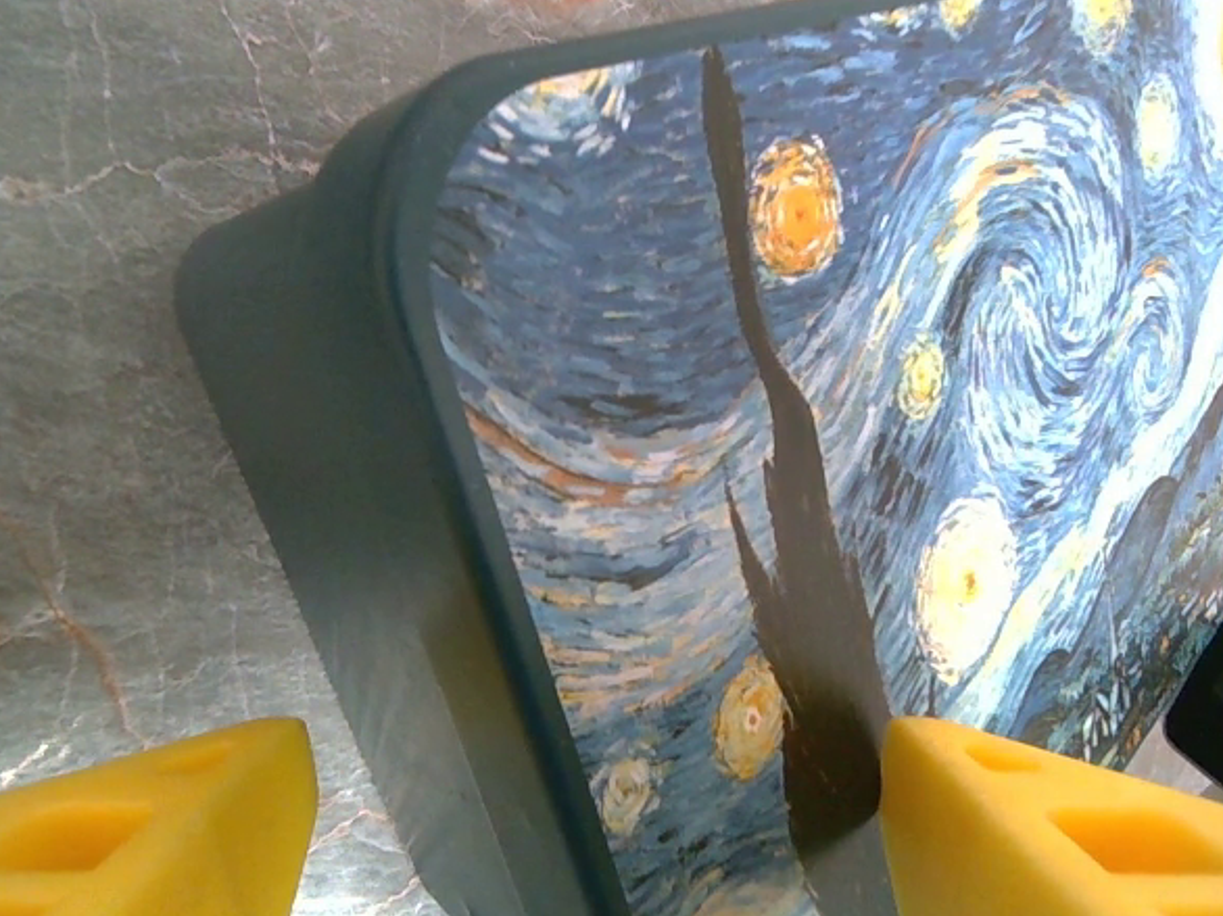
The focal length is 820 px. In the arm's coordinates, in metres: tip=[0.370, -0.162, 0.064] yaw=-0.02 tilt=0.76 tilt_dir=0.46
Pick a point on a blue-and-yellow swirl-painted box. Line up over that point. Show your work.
Blue-and-yellow swirl-painted box: pixel (800, 412)
Going straight down, the gripper lands at: (590, 758)
Error right in the image: about 0.009 m
Error up in the image: about 0.040 m
Image right, in the arm's axes = (cos(yaw), sin(yaw)) = (cos(-0.02), sin(-0.02)) = (1.000, -0.020)
Image up, in the arm's axes = (-sin(yaw), cos(yaw)) = (0.020, 1.000)
Move = error right * image right + error up * image up = 0.009 * (1.000, -0.020) + 0.040 * (0.020, 1.000) = (0.010, 0.040) m
Goal = tip + move = (0.370, -0.162) + (0.010, 0.040) = (0.380, -0.122) m
Length of the move = sqrt(0.010^2 + 0.040^2) = 0.041 m
Lined up before the move (within 0.02 m)? 0.041 >= 0.02, so no
